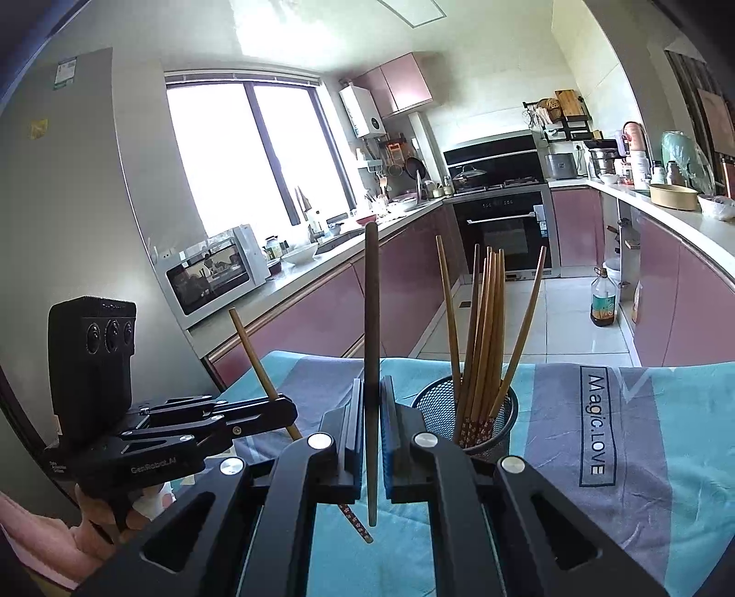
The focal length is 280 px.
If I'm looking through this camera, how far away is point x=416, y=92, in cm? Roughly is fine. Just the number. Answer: 182
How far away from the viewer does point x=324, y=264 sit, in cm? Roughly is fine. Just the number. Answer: 98
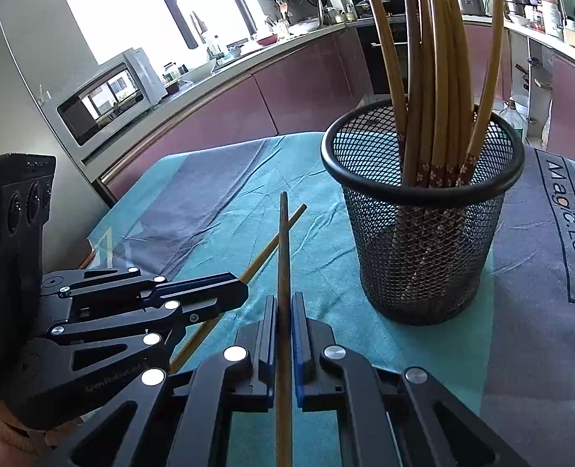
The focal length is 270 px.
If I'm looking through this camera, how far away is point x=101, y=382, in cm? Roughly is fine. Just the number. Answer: 6
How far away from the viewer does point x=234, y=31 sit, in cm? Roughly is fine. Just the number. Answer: 156
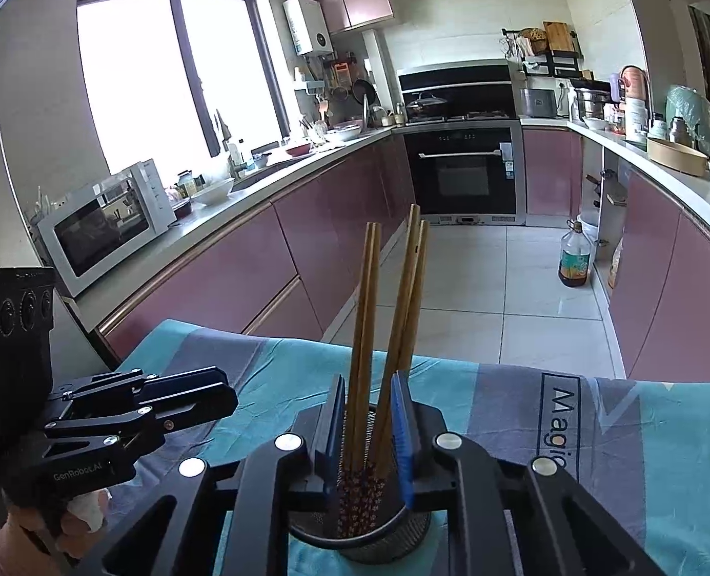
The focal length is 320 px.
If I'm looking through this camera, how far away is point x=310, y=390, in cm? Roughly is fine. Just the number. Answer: 29
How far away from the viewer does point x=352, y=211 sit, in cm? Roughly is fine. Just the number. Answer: 154
